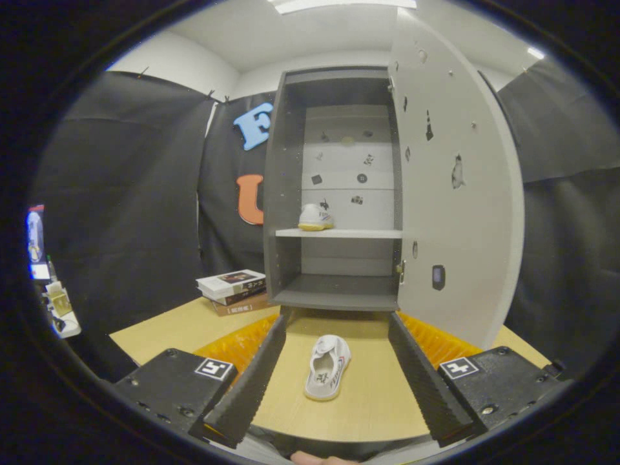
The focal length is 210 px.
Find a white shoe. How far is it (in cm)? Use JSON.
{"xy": [314, 220], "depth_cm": 53.4}
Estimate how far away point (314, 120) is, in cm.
76.4
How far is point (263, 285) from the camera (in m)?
0.761
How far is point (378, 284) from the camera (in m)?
0.653
